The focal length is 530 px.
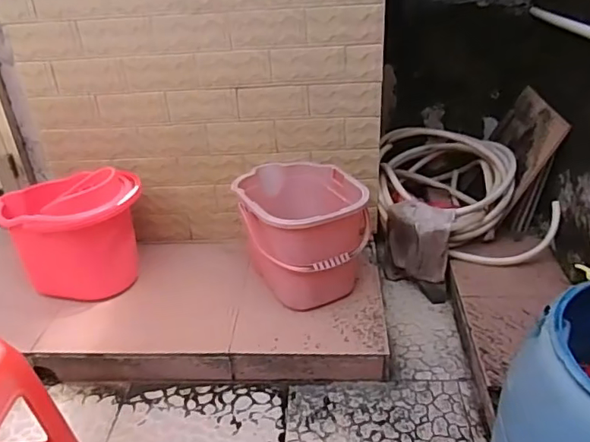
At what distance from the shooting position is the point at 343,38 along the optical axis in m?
1.346

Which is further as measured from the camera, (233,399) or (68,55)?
(68,55)

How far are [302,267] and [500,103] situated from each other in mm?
895

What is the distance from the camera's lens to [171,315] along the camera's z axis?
1.391 m

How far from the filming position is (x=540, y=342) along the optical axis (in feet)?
2.147

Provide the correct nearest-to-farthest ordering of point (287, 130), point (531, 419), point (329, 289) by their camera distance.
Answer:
point (531, 419)
point (329, 289)
point (287, 130)

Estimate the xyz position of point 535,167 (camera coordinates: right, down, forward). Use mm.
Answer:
(658, -146, 1468)

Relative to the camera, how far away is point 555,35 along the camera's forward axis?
1.419 m

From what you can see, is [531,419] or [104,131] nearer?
[531,419]

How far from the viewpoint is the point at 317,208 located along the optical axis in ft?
5.211

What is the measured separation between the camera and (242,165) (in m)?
1.530

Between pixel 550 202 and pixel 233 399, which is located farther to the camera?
pixel 550 202

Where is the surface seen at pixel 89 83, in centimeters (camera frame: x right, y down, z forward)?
(-55.0, -37.0, 142.8)

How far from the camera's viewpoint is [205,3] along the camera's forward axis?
4.314 ft

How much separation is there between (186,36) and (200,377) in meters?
0.851

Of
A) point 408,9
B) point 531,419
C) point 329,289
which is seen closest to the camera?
point 531,419

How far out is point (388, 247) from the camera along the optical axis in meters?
1.581

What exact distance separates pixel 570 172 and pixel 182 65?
104.8cm

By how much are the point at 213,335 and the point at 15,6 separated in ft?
3.177

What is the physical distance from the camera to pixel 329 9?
4.303ft

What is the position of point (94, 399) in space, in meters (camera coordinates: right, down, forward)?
(-0.484, 0.430, 1.279)

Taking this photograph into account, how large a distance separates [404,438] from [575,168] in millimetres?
796

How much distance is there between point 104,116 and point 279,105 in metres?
0.489
